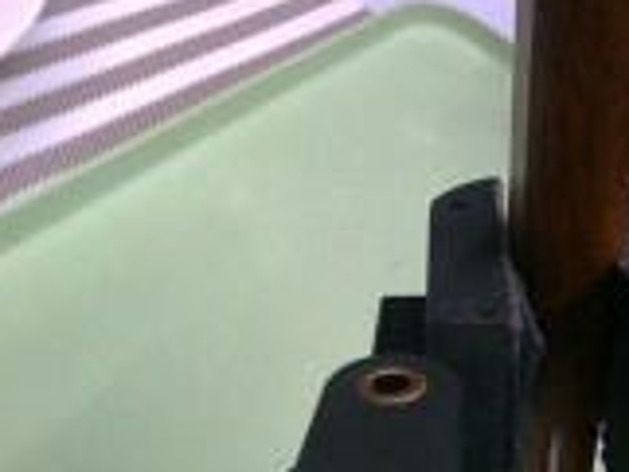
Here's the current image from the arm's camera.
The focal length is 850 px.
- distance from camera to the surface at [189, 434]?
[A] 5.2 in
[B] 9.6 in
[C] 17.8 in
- B
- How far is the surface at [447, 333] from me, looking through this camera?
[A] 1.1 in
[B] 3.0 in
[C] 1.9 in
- B
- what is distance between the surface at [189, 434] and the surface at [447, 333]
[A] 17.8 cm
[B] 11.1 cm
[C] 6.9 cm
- A
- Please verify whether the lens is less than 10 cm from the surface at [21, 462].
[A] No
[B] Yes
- A
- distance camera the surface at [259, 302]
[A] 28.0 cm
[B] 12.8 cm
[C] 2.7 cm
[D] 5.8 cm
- A
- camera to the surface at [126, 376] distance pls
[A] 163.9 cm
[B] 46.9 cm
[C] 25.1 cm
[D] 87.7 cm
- C
